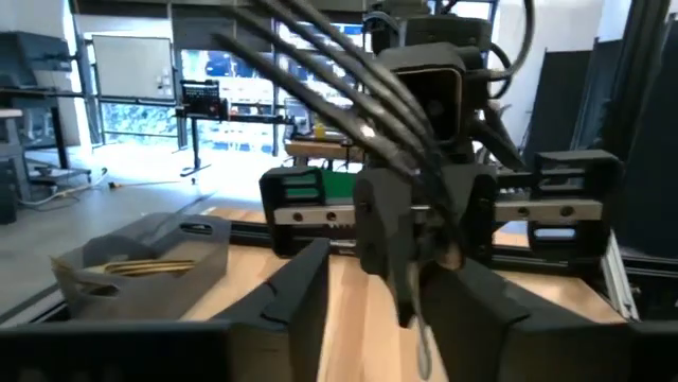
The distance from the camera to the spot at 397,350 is 39.4 cm.
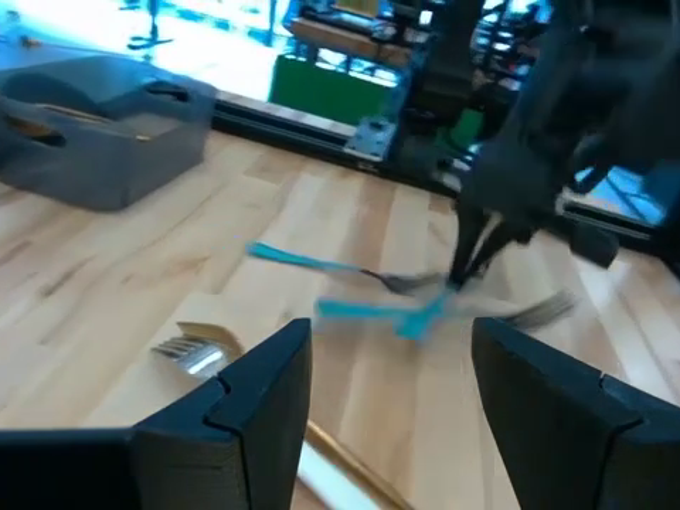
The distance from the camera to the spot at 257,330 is 32.0 cm.
